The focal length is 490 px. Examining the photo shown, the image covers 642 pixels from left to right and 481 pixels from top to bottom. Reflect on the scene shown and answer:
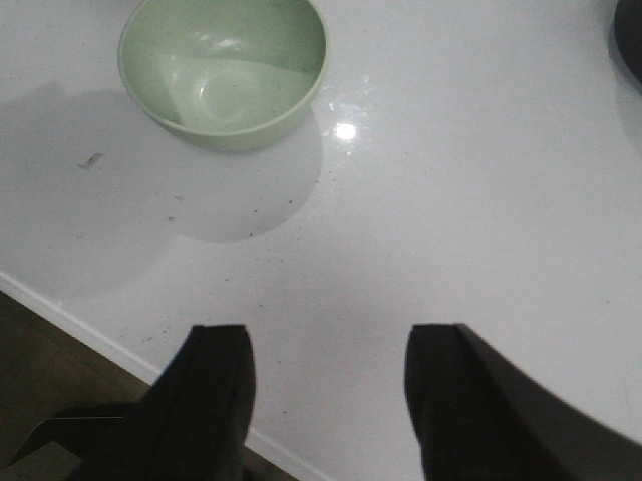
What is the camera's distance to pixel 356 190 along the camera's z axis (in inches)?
13.63

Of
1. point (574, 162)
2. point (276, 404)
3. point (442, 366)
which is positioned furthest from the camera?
point (574, 162)

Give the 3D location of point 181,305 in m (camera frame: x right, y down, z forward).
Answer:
(-0.087, 0.049, 0.315)

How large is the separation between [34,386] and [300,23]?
979 millimetres

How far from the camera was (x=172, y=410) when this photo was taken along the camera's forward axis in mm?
84

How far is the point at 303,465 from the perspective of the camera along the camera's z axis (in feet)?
0.925

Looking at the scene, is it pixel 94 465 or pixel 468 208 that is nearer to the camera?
pixel 94 465

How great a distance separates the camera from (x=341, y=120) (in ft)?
1.204

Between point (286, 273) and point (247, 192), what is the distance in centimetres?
6.5

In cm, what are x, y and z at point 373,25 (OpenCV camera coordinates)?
(4.5, -16.4, 40.0)

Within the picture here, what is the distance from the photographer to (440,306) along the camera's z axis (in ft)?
1.038

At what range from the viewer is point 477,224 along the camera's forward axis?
1.107 feet

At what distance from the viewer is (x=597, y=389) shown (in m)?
0.299

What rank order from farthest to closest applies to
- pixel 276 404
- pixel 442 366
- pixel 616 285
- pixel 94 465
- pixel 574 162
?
pixel 574 162, pixel 616 285, pixel 276 404, pixel 442 366, pixel 94 465

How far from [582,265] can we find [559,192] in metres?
0.053

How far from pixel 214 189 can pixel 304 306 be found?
4.10 inches

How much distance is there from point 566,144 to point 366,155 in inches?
5.71

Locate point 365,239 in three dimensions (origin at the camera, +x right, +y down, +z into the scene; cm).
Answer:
(3.2, 0.7, 33.3)

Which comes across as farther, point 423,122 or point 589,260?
point 423,122

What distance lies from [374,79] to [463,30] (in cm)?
8.8

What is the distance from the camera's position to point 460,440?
0.261 feet

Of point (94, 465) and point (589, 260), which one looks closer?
point (94, 465)

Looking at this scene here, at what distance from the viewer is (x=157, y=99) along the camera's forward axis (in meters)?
0.339
